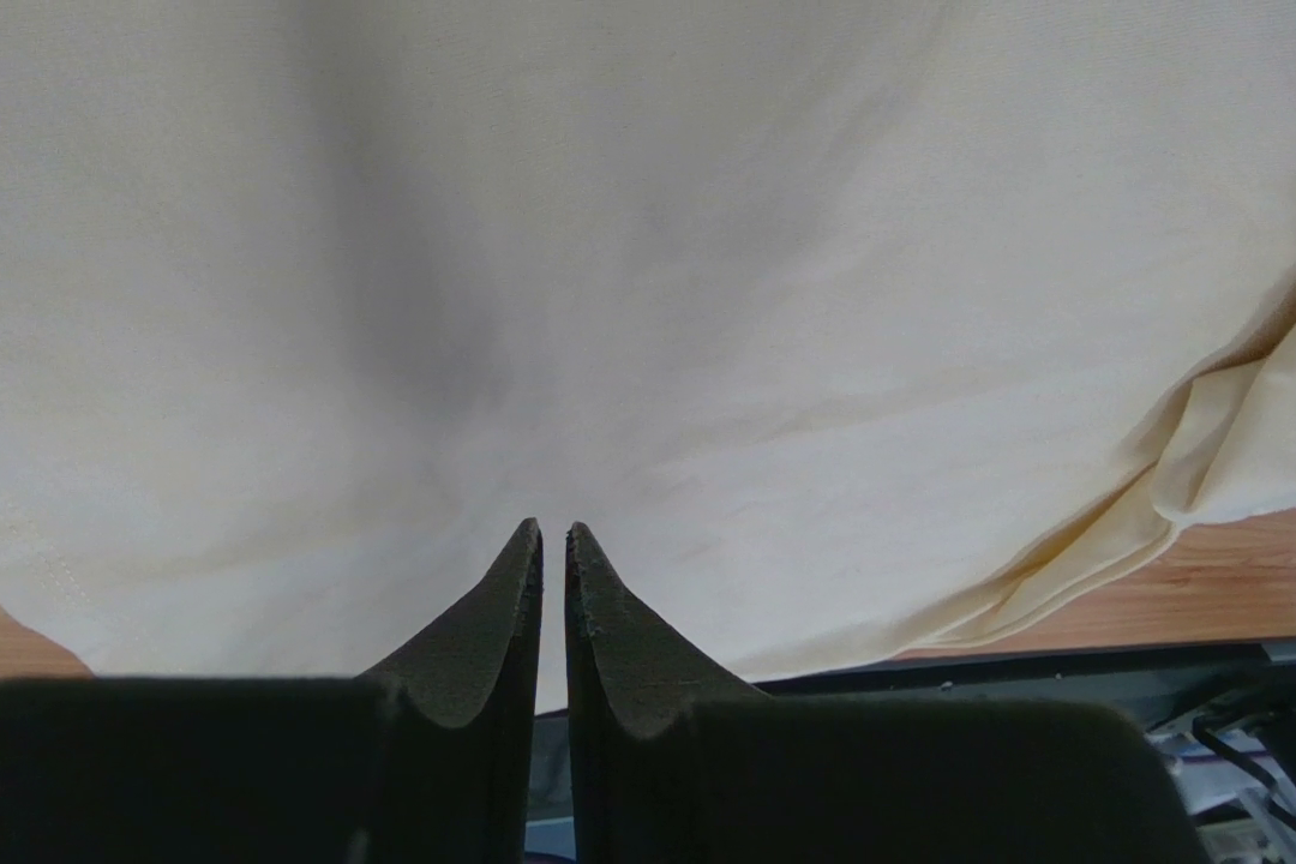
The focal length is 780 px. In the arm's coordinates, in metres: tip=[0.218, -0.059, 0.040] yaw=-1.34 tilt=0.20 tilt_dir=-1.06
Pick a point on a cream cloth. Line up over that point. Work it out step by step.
Cream cloth: pixel (499, 270)
Where the gripper would land: (523, 409)
Error right in the image ~ -0.003 m
Error up in the image ~ 0.038 m
Image right, in the arm's axes = (cos(yaw), sin(yaw)) = (cos(-1.34), sin(-1.34)) = (0.229, -0.973)
Image up, in the arm's axes = (-sin(yaw), cos(yaw)) = (0.973, 0.229)
Move = error right * image right + error up * image up = -0.003 * (0.229, -0.973) + 0.038 * (0.973, 0.229) = (0.036, 0.012) m
Target = tip + move = (0.218, -0.059) + (0.036, 0.012) = (0.254, -0.047) m
Length of the move = sqrt(0.036**2 + 0.012**2) = 0.038 m
Already lined up (within 0.02 m)? 0.038 >= 0.02, so no
